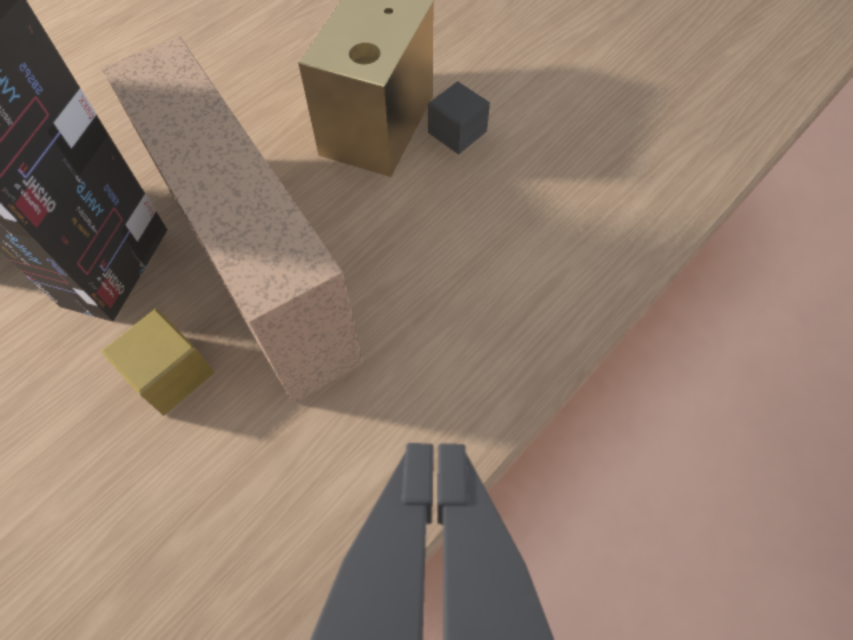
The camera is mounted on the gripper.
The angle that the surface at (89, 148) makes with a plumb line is 0 deg.
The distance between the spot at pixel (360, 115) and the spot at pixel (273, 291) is 14 centimeters.
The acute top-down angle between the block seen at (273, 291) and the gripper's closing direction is 56 deg.
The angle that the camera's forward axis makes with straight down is 28 deg.
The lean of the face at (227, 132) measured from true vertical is 90 deg.
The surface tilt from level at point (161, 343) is 0 deg.
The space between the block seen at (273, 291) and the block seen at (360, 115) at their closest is 4 centimeters.
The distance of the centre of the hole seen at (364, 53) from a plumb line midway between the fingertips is 22 centimeters.
